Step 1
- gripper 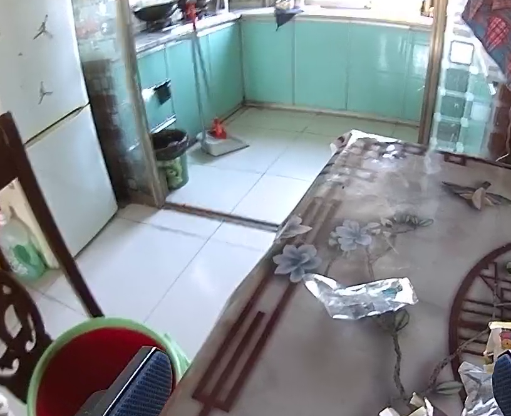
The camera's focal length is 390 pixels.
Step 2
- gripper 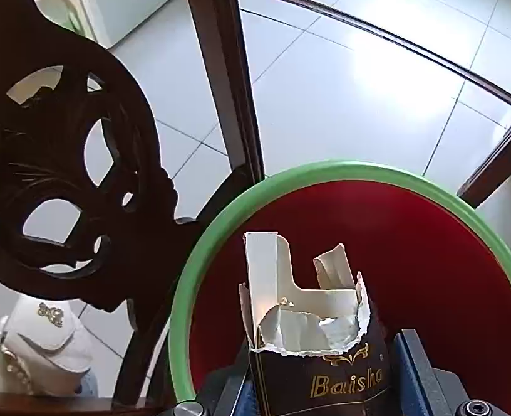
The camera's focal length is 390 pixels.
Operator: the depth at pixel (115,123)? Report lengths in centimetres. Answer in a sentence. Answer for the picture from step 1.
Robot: The camera is 182.8 centimetres from pixel (115,123).
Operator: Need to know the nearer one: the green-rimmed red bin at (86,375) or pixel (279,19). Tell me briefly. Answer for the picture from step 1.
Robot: Should be the green-rimmed red bin at (86,375).
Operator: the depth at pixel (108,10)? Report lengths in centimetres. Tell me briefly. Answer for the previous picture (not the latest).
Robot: 146.3 centimetres or so.
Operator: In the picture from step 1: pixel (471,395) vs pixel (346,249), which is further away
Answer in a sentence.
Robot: Pixel (346,249) lies farther out.
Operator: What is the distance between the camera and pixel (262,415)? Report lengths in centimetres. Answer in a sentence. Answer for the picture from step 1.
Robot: It's roughly 31.1 centimetres from the lens.
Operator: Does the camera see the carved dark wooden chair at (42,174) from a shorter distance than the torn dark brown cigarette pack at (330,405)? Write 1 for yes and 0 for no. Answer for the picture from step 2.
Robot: 0
